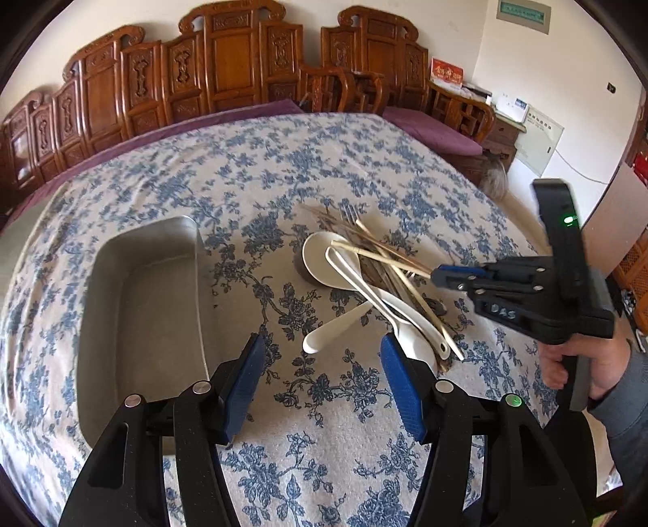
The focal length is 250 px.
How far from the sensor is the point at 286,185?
34.6cm

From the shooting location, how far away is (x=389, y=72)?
1.05m

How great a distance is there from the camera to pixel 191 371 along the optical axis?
178 millimetres

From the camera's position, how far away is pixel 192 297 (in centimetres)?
22.1

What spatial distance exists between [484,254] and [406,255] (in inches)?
5.14

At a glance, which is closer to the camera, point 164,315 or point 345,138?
point 164,315

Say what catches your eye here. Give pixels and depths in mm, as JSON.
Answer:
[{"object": "white spoon", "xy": [338, 329], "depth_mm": 173}]

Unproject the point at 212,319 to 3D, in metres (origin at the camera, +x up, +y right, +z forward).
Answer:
(-0.038, -0.095, 0.197)

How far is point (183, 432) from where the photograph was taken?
49 mm

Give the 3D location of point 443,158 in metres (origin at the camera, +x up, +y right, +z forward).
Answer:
(0.501, 0.512, 0.889)

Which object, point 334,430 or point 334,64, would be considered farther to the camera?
point 334,64

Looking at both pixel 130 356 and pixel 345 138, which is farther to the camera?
pixel 345 138

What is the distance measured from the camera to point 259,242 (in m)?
0.27

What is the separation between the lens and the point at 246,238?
275mm

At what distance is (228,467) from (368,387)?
0.13 m

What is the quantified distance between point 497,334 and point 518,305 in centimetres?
11.9

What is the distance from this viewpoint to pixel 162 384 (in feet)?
0.55

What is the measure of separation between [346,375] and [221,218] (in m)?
0.24
